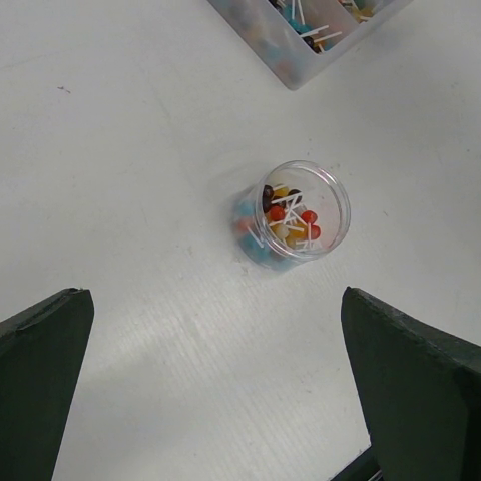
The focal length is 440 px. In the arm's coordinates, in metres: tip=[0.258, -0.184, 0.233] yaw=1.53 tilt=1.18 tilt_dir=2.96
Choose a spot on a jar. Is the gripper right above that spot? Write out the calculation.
Jar: at (294, 215)
Where the gripper would land: (130, 338)
Error right in the picture ~ 0.124 m
Error up in the picture ~ 0.101 m
Picture right, in the arm's axes = (cos(yaw), sin(yaw)) = (cos(1.53), sin(1.53)) = (0.041, 0.999)
Picture up, in the arm's axes = (-sin(yaw), cos(yaw)) = (-0.999, 0.041)
Move = error right * picture right + error up * picture up = 0.124 * (0.041, 0.999) + 0.101 * (-0.999, 0.041) = (-0.096, 0.128) m
Target = tip + move = (0.258, -0.184) + (-0.096, 0.128) = (0.162, -0.056) m
Distance to move = sqrt((-0.096)**2 + 0.128**2) = 0.160 m
Lined up (within 0.02 m)? 0.160 >= 0.02, so no
